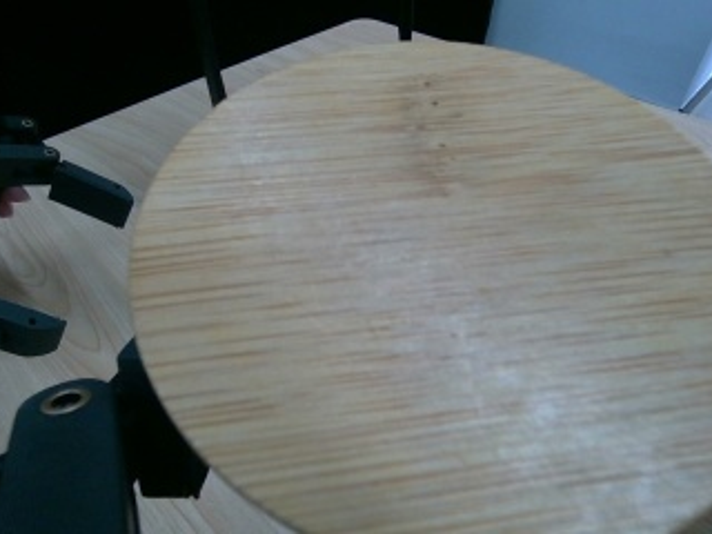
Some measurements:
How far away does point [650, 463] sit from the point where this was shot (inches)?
2.1 inches
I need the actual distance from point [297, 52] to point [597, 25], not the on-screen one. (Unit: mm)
1423 millimetres
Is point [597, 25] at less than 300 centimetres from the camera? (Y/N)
Y
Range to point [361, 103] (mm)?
84 millimetres
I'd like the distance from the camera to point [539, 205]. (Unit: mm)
72 millimetres
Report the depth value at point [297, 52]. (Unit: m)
0.565 metres
